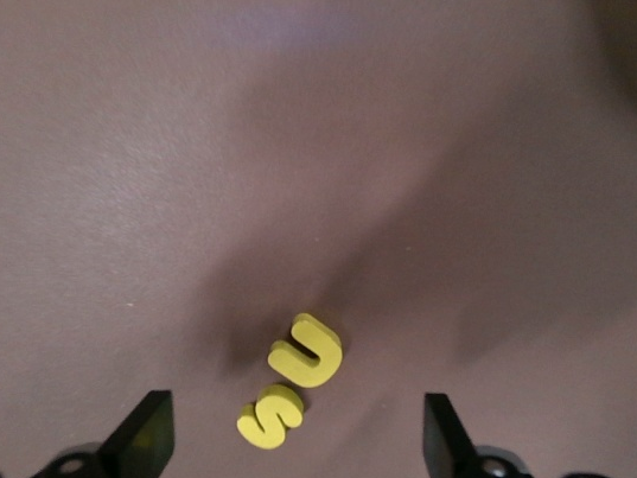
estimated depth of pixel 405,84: 156 millimeters
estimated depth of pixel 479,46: 153 millimeters
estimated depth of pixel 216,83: 155 millimeters
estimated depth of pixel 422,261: 171 millimeters
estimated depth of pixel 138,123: 159 millimeters
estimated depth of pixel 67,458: 112 millimeters
